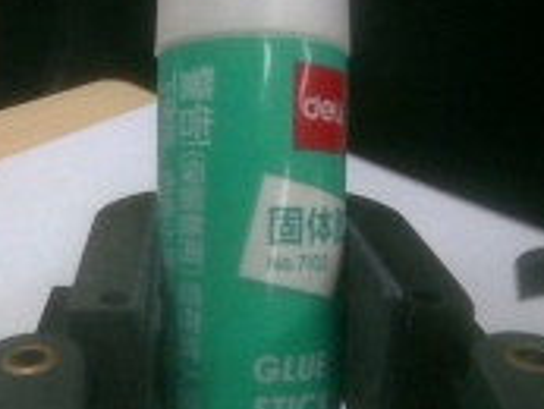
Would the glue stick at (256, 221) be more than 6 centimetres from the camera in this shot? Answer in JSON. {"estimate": true}
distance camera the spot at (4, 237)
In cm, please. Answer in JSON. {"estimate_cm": 40}
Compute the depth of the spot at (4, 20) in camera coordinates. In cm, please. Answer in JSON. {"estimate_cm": 151}
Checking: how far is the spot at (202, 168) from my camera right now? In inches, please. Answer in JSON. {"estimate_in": 3}
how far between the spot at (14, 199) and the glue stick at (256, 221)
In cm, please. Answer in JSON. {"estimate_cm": 38}
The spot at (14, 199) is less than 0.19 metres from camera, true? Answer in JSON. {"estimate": false}
